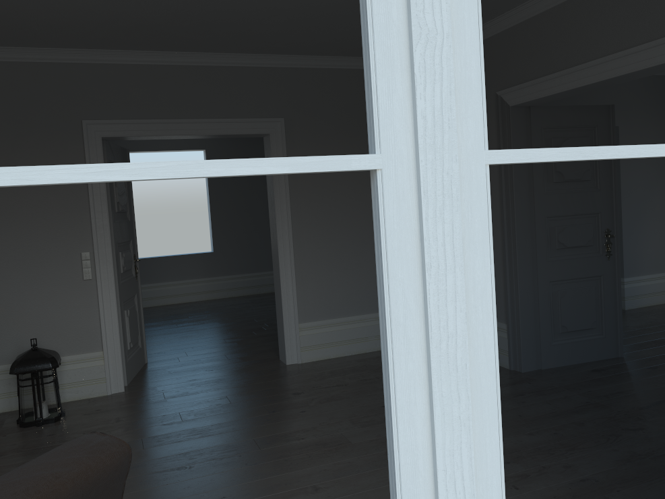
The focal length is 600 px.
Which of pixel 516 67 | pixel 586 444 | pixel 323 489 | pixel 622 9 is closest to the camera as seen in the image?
pixel 323 489

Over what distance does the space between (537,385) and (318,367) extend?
185 cm

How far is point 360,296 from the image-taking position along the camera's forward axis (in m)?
5.64

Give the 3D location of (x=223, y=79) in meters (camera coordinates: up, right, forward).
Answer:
(1.45, -0.93, 5.10)

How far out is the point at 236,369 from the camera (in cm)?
537

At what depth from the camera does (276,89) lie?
17.3 ft

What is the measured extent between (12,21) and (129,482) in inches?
118

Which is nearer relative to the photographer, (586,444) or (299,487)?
(299,487)

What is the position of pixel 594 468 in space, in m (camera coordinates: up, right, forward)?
(-1.10, 1.32, 3.02)

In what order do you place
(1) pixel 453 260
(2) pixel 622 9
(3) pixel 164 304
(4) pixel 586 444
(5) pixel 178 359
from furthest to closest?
(3) pixel 164 304 → (5) pixel 178 359 → (2) pixel 622 9 → (4) pixel 586 444 → (1) pixel 453 260

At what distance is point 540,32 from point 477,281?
3.98 metres

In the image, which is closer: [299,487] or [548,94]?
[299,487]

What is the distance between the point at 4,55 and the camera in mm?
4486

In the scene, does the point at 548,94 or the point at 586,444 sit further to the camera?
the point at 548,94

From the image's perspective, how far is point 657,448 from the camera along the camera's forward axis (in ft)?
10.5

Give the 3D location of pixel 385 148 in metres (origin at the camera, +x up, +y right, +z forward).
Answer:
(0.12, 0.06, 0.69)

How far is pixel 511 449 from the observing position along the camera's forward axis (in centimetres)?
331

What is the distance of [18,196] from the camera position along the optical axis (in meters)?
4.59

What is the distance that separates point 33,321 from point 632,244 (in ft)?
20.3

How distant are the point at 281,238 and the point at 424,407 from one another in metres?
4.65

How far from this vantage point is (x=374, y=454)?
337 cm

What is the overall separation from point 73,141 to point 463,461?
467 centimetres

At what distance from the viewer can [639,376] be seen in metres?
4.40
